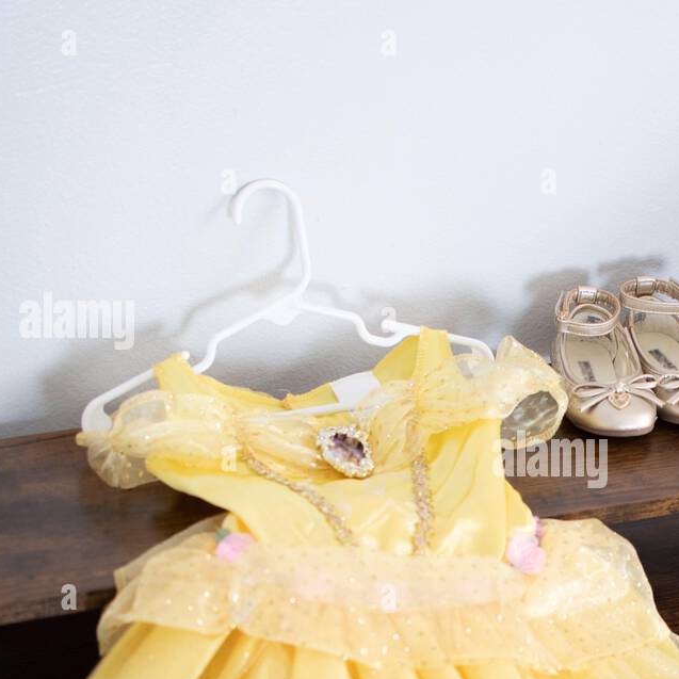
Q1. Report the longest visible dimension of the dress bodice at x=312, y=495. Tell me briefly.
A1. About 31 cm.

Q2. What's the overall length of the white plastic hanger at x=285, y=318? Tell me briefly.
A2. It's about 28 cm long.

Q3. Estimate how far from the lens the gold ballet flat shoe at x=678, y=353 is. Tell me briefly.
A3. Depth: 144 cm.

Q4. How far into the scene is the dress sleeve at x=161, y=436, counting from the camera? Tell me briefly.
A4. Maybe 127 cm.

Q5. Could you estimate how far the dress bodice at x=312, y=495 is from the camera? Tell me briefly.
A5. Maybe 127 cm.

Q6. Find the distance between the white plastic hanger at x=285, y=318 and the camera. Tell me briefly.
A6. It's roughly 139 cm from the lens.

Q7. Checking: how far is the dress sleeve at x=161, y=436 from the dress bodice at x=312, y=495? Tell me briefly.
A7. Best guess: 11 cm.

